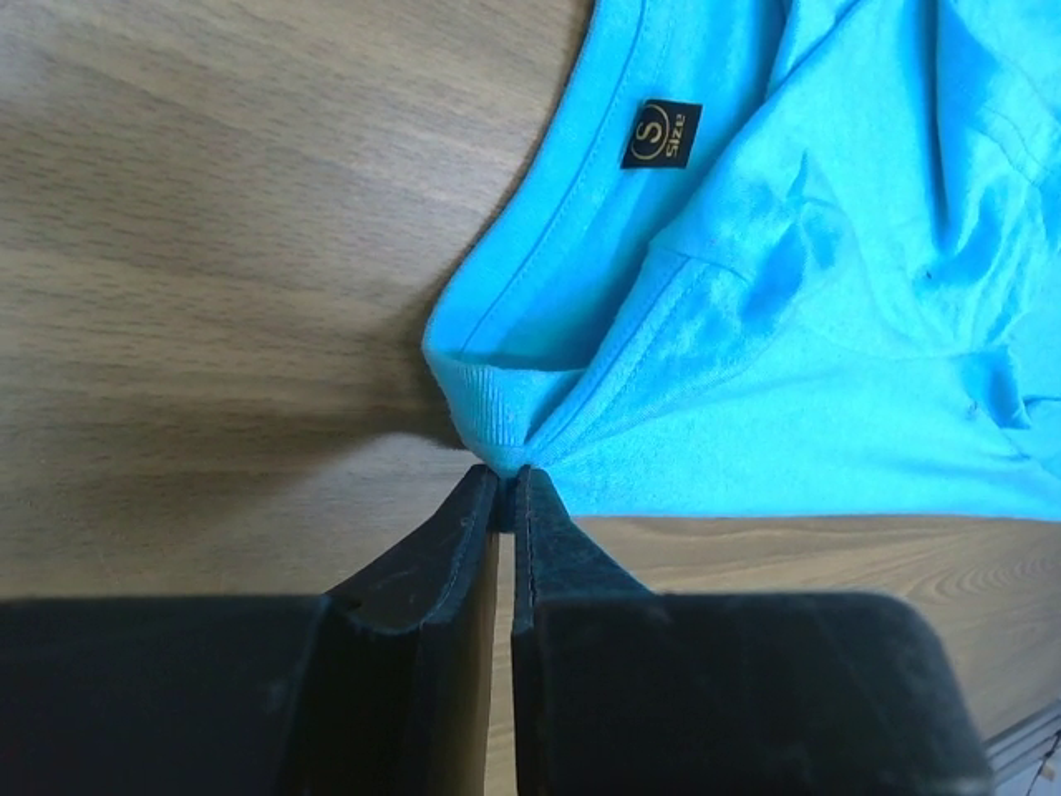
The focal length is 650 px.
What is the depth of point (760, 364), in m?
0.207
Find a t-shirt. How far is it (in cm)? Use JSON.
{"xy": [804, 322], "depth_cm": 20.8}
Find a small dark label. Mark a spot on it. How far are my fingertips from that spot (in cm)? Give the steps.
Where the fingertips would meet: at (509, 478), depth ≈ 14.9 cm
Small dark label: at (665, 131), depth ≈ 16.5 cm
Forward = object depth − fingertip depth = 16.5 − 14.9 = 1.6 cm
Right of the fingertips ≈ 3.9 cm
Down from the fingertips ≈ -8.7 cm
Distance = √(forward² + right² + down²) = √(1.6² + 3.9² + (-8.7)²) = 9.7 cm
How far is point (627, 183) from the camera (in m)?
0.167
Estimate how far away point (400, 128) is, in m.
0.138
